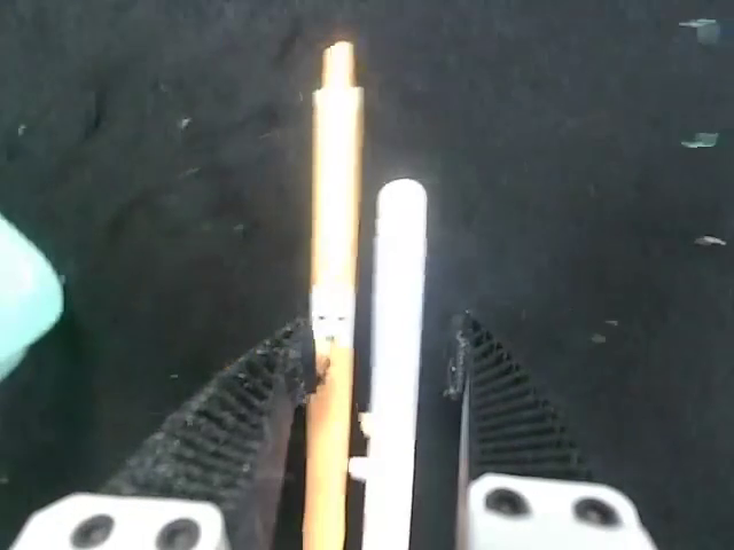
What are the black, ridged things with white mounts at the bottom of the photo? The gripper's fingers
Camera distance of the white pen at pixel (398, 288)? Roughly 145 mm
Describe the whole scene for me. Two long, thin objects that look like pens, one orange and one white, lie side by side on a dark surface. A gripper with black ribbed fingers and white mounts reaches in from the bottom, with a finger on either side. Part of a smooth mint-green object shows at the left edge, and a few small pale specks are scattered about.
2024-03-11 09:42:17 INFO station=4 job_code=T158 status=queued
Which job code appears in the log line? The job code is T158.
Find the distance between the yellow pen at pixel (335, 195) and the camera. Roughly 144 mm
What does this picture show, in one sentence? It shows a close view of a gripper's black fingers around an orange pen and a white pen-like stick on a dark surface.
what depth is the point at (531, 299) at Roughly 155 mm
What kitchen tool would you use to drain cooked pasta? A colander
